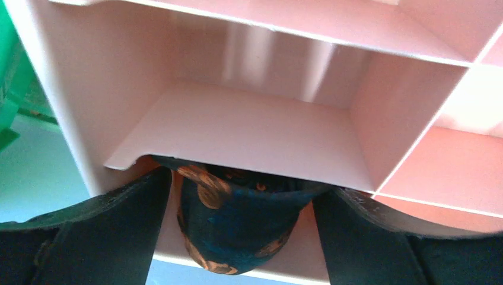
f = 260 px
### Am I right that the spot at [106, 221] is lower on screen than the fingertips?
Yes

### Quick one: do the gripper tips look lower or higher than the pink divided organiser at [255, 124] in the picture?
Lower

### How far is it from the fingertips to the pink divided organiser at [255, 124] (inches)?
Roughly 1.4 in

